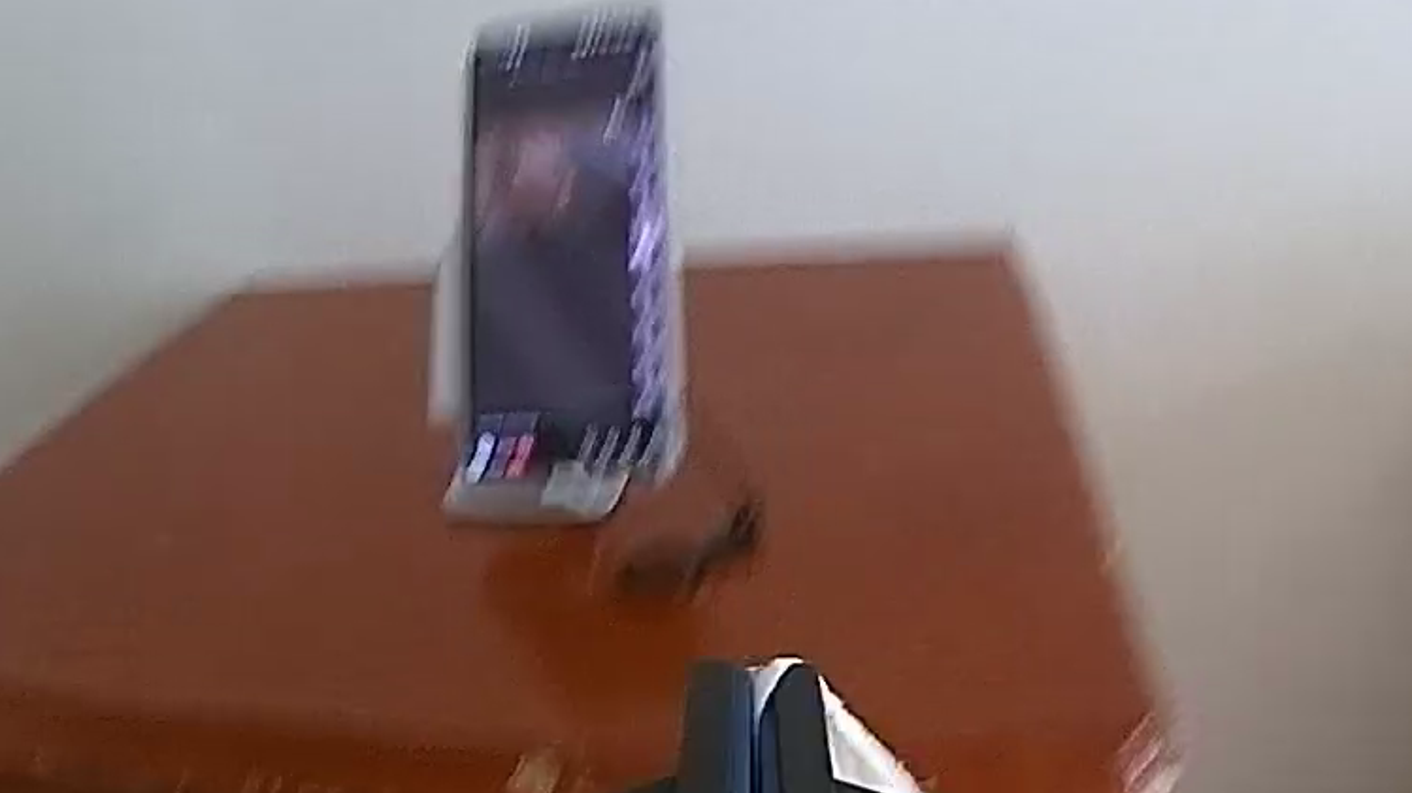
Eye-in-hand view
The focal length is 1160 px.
wooden nightstand position in the image = (264, 567)
longest extent of the phone = 18.3 centimeters
